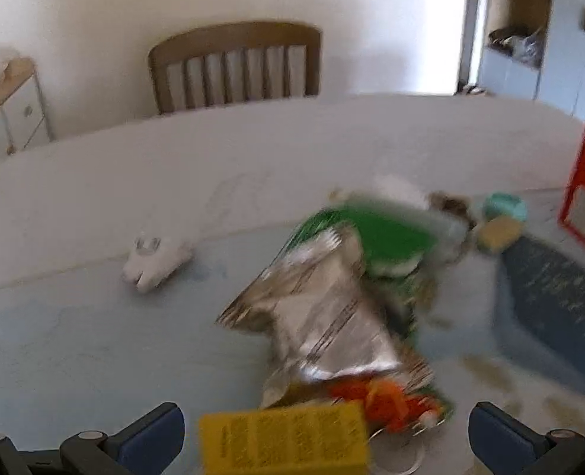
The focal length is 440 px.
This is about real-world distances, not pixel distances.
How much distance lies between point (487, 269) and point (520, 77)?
275.8 centimetres

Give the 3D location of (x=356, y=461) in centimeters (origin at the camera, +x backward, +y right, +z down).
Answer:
(-16.1, 2.5, 9.0)

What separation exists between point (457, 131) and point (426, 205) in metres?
0.236

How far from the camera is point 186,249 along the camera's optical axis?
308mm

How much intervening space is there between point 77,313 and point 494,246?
0.305m

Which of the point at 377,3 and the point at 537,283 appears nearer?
the point at 537,283

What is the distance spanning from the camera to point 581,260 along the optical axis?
1.015 ft

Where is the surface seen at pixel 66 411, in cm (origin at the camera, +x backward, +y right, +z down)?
(-21.7, -13.3, 9.5)

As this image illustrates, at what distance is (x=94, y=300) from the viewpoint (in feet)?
0.956

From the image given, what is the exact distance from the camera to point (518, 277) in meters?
0.294

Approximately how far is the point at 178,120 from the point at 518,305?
460 millimetres

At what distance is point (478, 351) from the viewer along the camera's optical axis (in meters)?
0.242

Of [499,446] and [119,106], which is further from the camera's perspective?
[119,106]

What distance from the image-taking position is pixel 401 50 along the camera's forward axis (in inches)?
50.04

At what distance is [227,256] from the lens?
0.324m

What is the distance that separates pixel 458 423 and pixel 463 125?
424mm

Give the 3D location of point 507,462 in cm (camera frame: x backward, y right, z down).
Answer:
(-9.8, 5.7, 5.9)

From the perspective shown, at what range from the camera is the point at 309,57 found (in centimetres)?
112.0

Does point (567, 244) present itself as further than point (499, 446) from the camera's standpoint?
Yes

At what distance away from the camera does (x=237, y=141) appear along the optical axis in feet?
1.600

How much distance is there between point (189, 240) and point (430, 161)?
255mm

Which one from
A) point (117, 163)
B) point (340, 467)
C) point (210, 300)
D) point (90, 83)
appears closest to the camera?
point (340, 467)

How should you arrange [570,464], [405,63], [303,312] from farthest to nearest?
[405,63]
[303,312]
[570,464]
